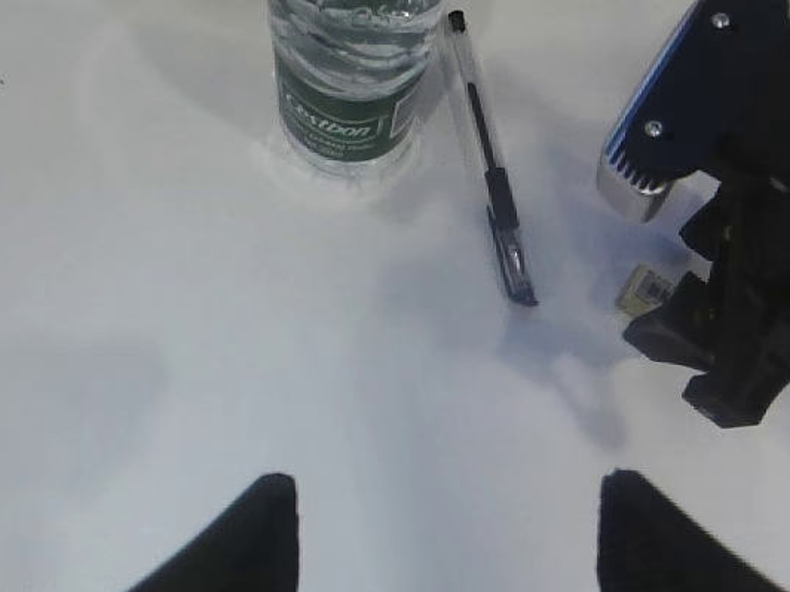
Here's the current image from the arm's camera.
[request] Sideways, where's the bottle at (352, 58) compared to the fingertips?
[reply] left by 3.1 cm
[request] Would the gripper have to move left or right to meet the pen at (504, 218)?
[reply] right
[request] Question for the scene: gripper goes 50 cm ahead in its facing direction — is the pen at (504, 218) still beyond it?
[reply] no
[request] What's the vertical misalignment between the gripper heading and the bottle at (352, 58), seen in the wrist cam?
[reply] up by 7.0 cm
